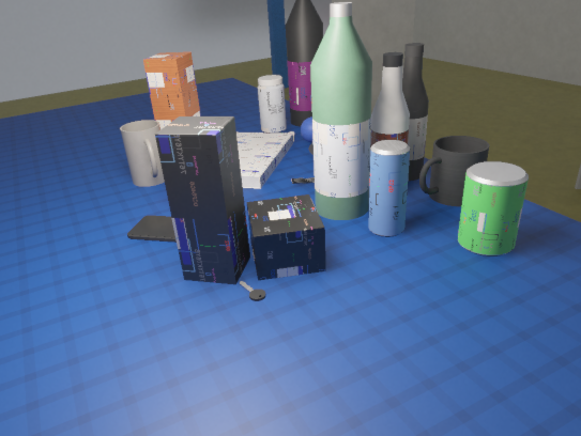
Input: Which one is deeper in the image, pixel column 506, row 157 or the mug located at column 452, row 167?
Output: pixel column 506, row 157
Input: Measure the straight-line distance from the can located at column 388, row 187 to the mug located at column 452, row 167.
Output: 15.0 cm
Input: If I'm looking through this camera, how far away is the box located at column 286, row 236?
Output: 61.0 cm
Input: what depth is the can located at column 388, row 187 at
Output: 67.3 cm
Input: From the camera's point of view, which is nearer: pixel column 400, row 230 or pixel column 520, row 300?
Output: pixel column 520, row 300
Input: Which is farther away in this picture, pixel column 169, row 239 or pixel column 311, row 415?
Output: pixel column 169, row 239
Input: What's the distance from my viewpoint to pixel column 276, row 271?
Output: 63.2 cm
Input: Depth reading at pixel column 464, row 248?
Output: 67.1 cm
